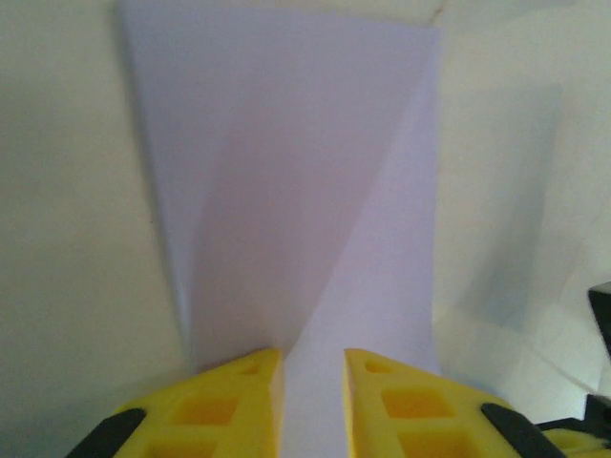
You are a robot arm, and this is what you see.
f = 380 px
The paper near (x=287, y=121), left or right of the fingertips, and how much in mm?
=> Should be 6 millimeters left.
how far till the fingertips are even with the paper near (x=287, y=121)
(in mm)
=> Around 20 millimeters to go.
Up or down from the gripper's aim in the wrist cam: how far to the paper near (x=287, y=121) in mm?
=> Jog 57 millimeters up.
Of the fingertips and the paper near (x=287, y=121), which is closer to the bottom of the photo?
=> The fingertips are nearer the bottom of the photo than the paper near (x=287, y=121).
